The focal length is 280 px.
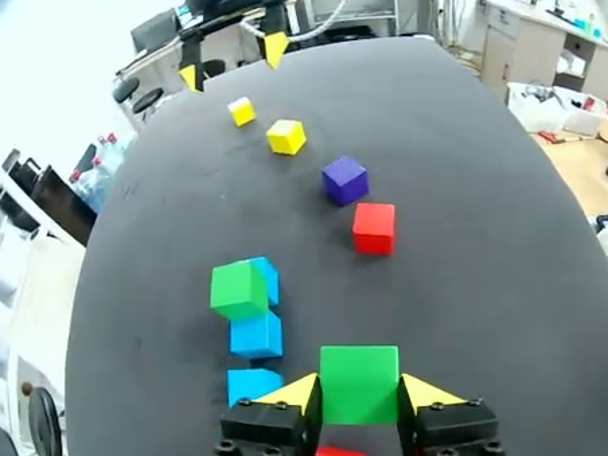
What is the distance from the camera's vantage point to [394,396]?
0.294ft

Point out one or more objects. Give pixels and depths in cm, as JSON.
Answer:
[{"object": "purple cube", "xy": [343, 180], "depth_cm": 25.0}, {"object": "green cube", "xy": [359, 384], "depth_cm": 9.4}]

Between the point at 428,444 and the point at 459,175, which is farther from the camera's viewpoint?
the point at 459,175

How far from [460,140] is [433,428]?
32.5cm

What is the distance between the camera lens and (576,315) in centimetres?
14.6

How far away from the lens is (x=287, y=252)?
25.8cm

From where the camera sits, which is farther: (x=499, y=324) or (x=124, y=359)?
(x=124, y=359)

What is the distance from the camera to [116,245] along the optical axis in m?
0.349

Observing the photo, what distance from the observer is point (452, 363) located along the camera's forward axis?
0.164m

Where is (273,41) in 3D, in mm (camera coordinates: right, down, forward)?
(-42, -201, 256)

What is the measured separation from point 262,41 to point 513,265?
0.334m

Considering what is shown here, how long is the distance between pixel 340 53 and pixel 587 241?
0.553m

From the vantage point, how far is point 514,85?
128.1cm

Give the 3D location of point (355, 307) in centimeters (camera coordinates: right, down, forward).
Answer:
(3.9, 6.1, 21.1)

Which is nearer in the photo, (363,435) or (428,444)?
(428,444)

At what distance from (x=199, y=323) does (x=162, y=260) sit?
105mm

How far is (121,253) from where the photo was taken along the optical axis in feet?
1.096

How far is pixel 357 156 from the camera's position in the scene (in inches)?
12.18
